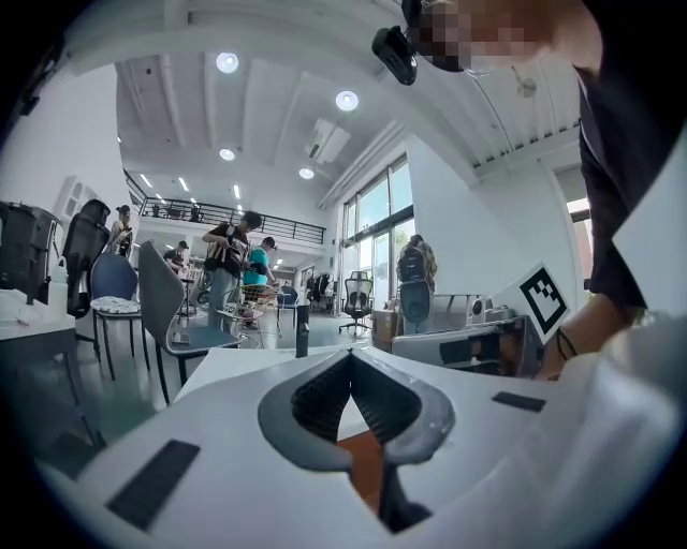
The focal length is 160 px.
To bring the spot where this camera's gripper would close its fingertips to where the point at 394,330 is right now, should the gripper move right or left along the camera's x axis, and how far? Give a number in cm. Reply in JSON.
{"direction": "right", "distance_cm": 66.8}

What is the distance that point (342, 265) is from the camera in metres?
4.68

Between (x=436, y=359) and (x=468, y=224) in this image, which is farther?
(x=468, y=224)

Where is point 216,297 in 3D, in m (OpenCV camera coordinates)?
(-1.238, 0.265, 1.282)

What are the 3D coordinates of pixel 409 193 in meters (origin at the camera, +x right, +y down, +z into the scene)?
(1.435, -1.760, 3.408)

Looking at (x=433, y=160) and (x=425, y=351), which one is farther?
(x=433, y=160)

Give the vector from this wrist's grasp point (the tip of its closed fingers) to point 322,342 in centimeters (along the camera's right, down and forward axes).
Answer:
(-35.2, 97.1, 203.3)

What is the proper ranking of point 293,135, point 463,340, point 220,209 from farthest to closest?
point 220,209 → point 293,135 → point 463,340

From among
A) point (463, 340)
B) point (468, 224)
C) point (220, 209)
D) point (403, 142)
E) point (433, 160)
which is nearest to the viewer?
point (463, 340)

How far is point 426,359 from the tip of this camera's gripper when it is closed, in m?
0.07

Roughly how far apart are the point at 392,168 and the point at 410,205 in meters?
1.62

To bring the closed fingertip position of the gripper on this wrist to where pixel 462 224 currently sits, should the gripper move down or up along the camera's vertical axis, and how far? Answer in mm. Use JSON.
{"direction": "up", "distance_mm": 725}

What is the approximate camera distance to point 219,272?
1.32m

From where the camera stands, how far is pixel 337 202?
6.07 m

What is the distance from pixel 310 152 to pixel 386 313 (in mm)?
4515

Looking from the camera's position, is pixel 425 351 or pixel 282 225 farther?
pixel 282 225

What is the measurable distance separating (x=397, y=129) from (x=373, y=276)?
147.60 inches

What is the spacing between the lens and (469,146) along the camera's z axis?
1.47 meters

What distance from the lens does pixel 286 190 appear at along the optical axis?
19.657 ft

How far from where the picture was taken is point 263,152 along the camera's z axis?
4795mm

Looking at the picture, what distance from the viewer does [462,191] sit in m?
2.06

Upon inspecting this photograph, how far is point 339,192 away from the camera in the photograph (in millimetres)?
5749

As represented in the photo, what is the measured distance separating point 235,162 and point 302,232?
3918 mm

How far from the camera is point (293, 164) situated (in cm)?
542.0

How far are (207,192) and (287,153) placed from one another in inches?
132.14

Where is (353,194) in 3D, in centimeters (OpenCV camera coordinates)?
(23.4, -270.3, 551.6)

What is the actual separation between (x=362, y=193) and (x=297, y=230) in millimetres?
2806
